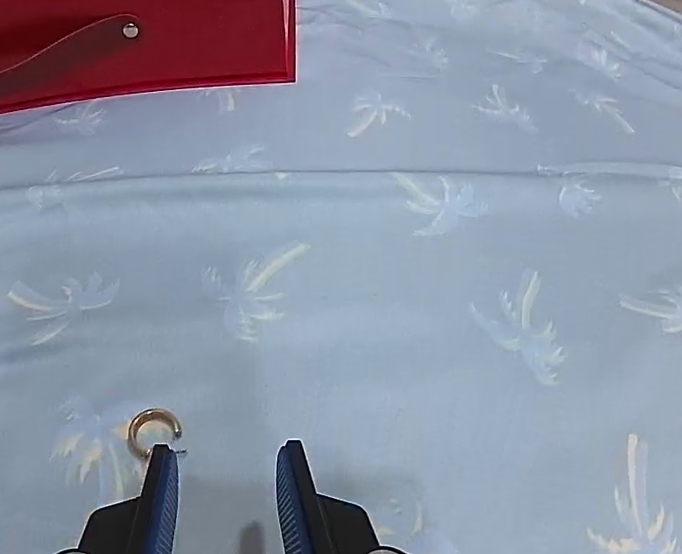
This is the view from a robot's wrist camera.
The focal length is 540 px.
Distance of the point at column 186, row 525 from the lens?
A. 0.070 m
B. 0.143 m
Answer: B
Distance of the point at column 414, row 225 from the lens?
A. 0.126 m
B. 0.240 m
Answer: B
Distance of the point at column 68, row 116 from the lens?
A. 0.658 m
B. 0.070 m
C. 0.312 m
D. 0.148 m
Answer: C
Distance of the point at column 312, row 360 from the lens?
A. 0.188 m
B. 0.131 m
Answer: A
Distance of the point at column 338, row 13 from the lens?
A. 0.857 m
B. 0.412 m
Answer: B
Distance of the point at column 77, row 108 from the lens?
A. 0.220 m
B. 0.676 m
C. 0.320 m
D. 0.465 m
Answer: C
